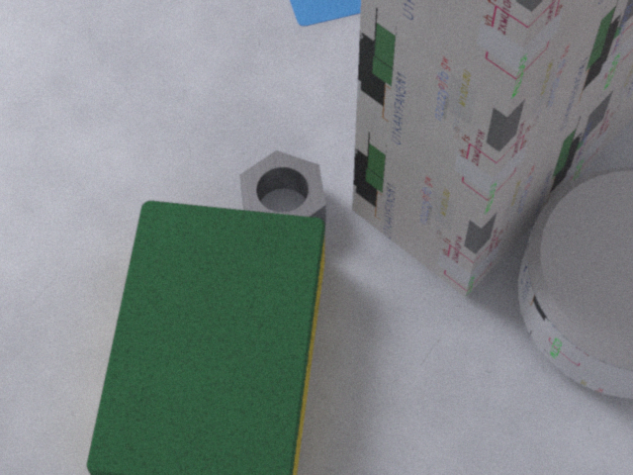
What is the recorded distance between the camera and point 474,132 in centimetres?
40.2

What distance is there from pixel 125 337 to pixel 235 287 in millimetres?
44

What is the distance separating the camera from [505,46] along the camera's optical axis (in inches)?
14.04

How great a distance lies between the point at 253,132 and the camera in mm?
531

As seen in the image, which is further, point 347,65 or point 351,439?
point 347,65

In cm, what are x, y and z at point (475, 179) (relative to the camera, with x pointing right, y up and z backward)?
(5.3, 1.9, -42.3)

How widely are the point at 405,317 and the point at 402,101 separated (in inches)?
4.08

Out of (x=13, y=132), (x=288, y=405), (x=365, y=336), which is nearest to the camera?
(x=288, y=405)

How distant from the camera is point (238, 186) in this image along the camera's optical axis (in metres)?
0.519

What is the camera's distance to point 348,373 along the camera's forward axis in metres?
0.480

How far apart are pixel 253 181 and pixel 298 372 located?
9.0 cm

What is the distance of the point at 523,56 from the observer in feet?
1.171

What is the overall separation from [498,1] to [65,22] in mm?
270

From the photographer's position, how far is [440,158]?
430mm

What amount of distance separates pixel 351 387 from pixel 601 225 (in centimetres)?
11.1

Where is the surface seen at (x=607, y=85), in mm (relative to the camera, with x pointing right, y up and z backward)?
(106, 55, -460)

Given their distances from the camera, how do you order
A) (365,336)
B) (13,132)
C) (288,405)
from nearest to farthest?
1. (288,405)
2. (365,336)
3. (13,132)

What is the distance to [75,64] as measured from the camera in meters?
0.548

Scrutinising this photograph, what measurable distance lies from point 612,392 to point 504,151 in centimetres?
11.6

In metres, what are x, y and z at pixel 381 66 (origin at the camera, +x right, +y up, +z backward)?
(0.021, 0.056, -0.415)

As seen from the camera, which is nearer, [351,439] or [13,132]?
[351,439]

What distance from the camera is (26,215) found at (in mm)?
513

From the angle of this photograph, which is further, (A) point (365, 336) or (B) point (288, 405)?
(A) point (365, 336)
